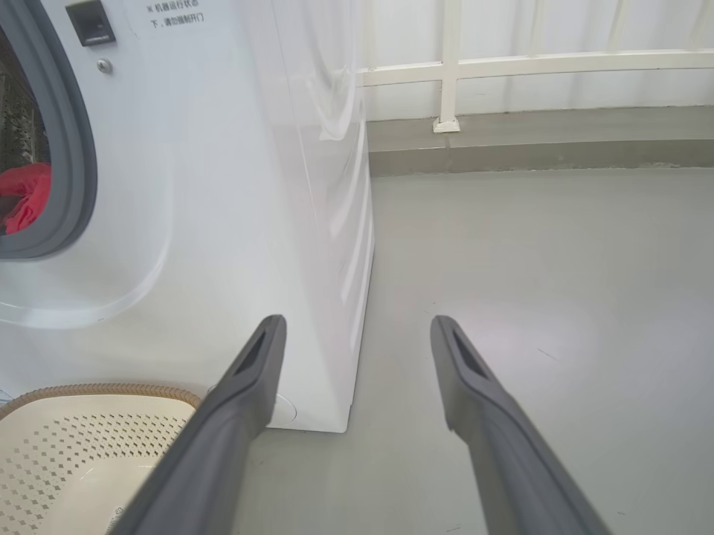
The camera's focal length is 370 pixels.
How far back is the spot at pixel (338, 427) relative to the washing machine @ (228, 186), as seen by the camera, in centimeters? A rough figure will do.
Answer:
Something like 21 cm.
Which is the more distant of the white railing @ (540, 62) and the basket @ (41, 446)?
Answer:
My answer is the white railing.
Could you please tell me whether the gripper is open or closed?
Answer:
The gripper is open.
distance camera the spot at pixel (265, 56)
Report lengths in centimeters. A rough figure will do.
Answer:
It's about 21 cm away.
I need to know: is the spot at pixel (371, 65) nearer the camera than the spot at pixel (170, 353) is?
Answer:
No
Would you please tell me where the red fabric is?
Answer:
The red fabric is inside the white machine, behind its round door opening.
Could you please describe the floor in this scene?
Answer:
It is a smooth, slightly shiny grey floor.
